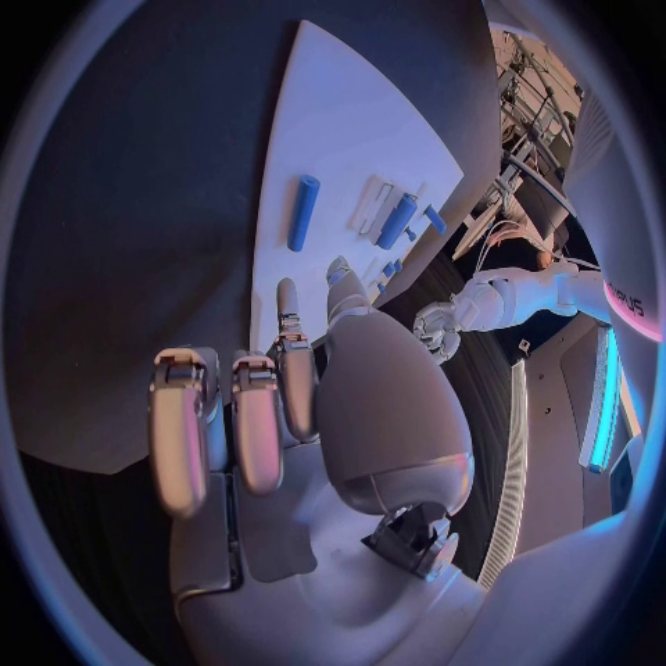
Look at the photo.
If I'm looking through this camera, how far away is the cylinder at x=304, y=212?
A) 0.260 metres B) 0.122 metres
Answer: B
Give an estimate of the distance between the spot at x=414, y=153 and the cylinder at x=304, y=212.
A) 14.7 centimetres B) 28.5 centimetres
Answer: A
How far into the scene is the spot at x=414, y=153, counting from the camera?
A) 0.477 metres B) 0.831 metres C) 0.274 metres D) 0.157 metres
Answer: D
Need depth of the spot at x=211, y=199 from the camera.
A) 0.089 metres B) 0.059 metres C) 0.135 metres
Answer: A
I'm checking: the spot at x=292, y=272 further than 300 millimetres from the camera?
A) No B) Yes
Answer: A
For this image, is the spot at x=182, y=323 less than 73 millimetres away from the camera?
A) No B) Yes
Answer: A
